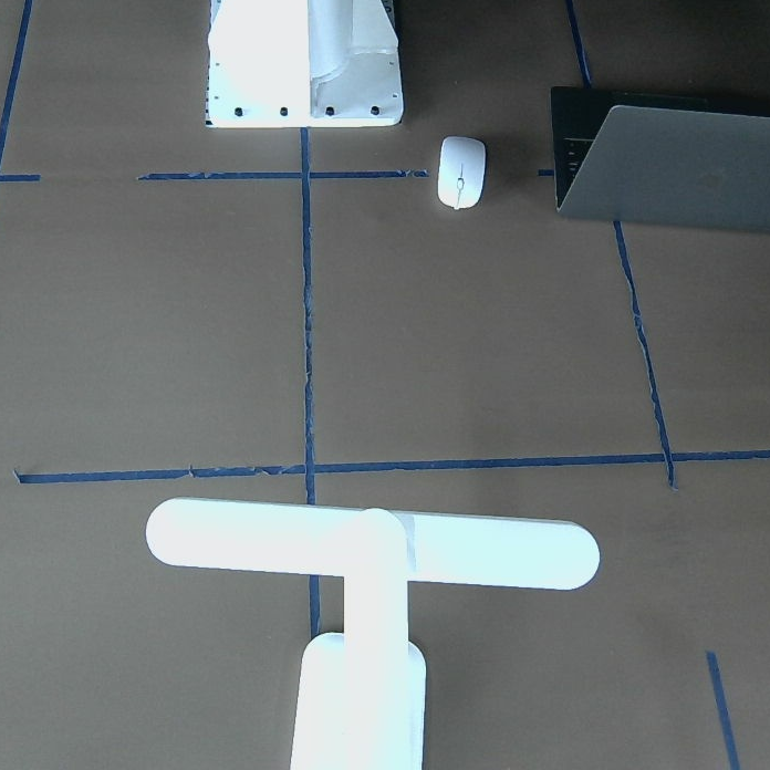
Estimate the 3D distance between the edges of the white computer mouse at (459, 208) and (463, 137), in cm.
10.7
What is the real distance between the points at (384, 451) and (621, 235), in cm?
42.6
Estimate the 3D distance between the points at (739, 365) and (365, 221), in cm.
48.6
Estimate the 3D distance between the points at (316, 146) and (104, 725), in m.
0.725
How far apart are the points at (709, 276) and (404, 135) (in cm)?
43.4
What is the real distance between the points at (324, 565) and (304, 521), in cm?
2.9
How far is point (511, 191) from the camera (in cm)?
100.5
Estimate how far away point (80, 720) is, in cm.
72.6
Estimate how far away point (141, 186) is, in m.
0.977
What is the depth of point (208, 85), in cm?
104.1
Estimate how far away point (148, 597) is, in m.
0.776
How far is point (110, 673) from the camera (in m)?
0.746
